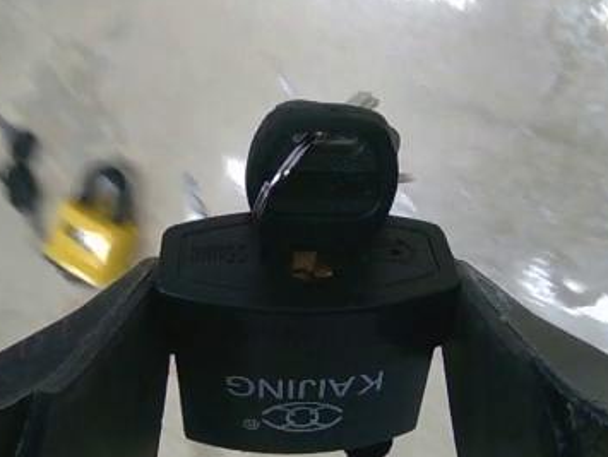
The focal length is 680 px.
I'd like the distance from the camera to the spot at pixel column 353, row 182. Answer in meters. 0.118
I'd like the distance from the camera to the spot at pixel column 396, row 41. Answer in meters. 0.281
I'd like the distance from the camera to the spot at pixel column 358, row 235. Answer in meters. 0.125
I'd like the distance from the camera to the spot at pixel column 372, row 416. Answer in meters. 0.140
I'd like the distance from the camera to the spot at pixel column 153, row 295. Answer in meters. 0.122
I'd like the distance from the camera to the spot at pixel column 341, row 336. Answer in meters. 0.123
